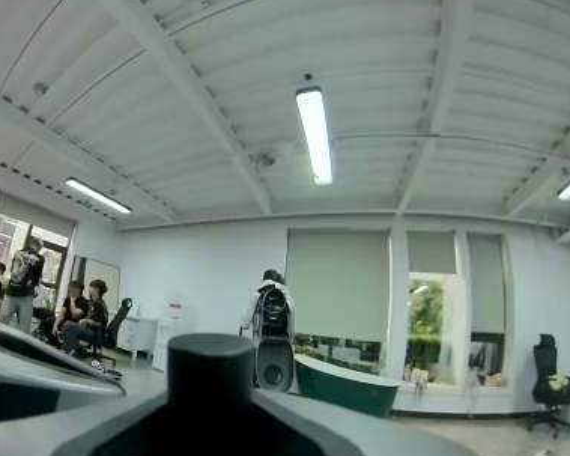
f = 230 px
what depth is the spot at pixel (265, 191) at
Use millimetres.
The spot at pixel (265, 191) sits about 3311 mm away.
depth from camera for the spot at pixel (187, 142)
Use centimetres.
241.3 cm.
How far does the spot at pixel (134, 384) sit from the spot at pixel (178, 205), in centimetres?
Roughly 300.8 cm.
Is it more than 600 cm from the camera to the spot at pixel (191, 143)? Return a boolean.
false
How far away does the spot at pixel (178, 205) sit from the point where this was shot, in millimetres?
3787 mm, roughly.
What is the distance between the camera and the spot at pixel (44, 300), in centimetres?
The camera is 260.9 cm from the spot at pixel (44, 300).
